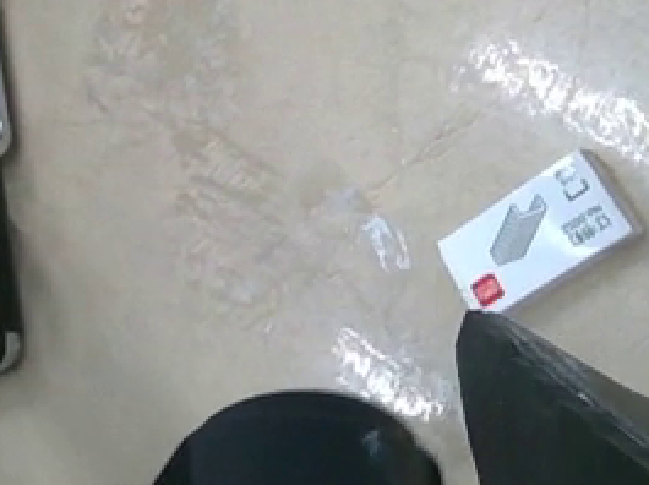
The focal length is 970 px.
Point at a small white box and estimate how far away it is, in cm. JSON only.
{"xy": [540, 238], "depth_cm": 28.8}
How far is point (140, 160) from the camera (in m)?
0.43
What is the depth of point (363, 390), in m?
0.34
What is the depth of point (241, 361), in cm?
37.4
